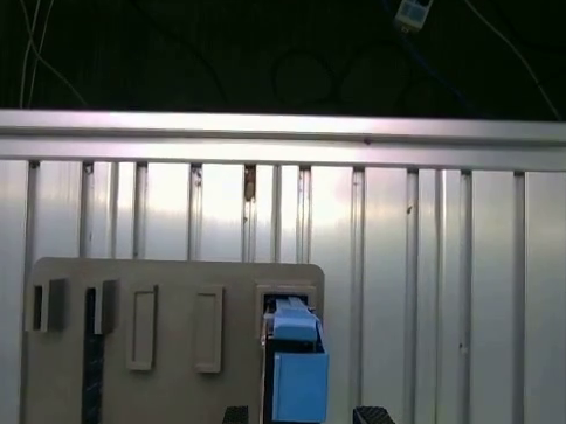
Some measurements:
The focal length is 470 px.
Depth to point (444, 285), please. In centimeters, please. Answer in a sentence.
The range from the camera to point (444, 285) is 33.7 cm.
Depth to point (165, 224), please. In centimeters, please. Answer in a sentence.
The range from the camera to point (165, 224) is 33.7 cm.
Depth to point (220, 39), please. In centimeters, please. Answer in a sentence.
The range from the camera to point (220, 39) is 120.2 cm.
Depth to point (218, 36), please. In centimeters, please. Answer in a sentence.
The range from the camera to point (218, 36) is 120.3 cm.
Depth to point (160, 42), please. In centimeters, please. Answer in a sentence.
The range from the camera to point (160, 42) is 120.0 cm.
